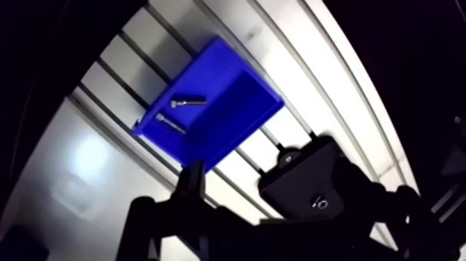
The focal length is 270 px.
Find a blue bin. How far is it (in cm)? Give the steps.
Position in the image: (219, 79)
Endpoints: (174, 82), (237, 146)
Size in pixels = √((237 − 174)² + (146 − 82)²) = 90 px
True size ≈ 10.4 cm
Distance from the camera = focal length × true size / size in pixels = 270 × 10.4 / 90 = 31.2 cm
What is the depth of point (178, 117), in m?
0.368
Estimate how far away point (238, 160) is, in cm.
40.7
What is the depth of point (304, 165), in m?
0.410
